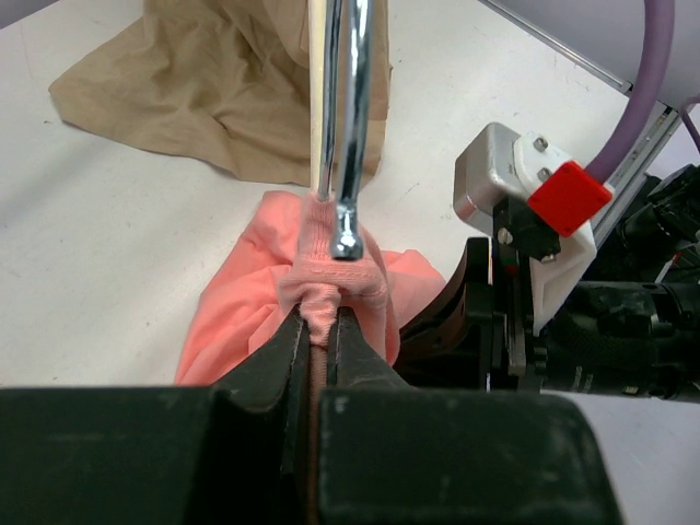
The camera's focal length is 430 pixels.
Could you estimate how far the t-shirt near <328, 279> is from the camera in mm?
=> 125 mm
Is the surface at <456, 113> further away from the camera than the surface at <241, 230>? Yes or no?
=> yes
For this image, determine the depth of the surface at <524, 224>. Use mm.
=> 152 mm
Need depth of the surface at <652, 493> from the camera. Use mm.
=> 412 mm
